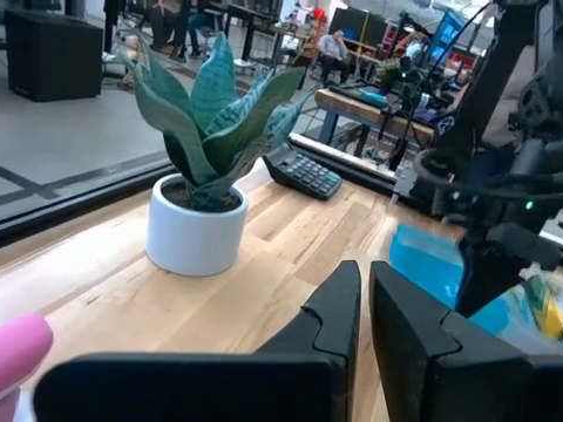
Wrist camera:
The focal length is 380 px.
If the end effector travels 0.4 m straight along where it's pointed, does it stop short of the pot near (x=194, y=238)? no
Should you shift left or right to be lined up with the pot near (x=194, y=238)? The answer is left.
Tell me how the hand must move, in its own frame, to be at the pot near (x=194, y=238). Shift 0.151 m left, 0.094 m down and 0.247 m forward.
